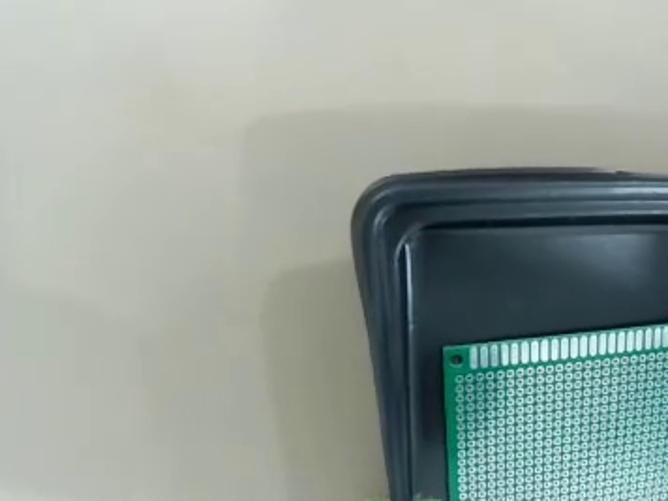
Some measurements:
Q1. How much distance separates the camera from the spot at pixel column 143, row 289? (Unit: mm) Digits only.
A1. 150

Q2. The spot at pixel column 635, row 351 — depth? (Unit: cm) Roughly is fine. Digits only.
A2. 14

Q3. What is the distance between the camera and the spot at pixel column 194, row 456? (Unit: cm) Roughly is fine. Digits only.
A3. 16

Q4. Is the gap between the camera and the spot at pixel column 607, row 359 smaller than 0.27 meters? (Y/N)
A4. Y.

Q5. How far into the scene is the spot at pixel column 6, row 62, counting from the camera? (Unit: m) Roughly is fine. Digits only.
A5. 0.14

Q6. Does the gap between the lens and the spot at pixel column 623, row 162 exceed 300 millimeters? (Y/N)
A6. N.

